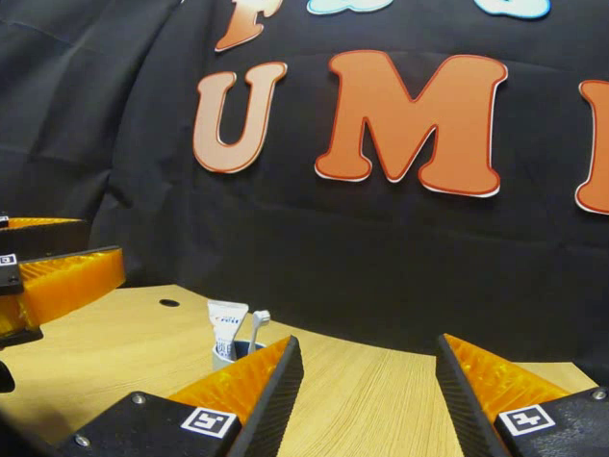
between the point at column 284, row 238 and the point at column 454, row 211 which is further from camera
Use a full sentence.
Between the point at column 284, row 238 and the point at column 454, row 211, the object deeper in the scene is the point at column 284, row 238.
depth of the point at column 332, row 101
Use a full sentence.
The scene depth at the point at column 332, row 101 is 55 cm.
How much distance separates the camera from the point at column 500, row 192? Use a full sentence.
Seen from the camera, the point at column 500, row 192 lies at a depth of 43 cm.
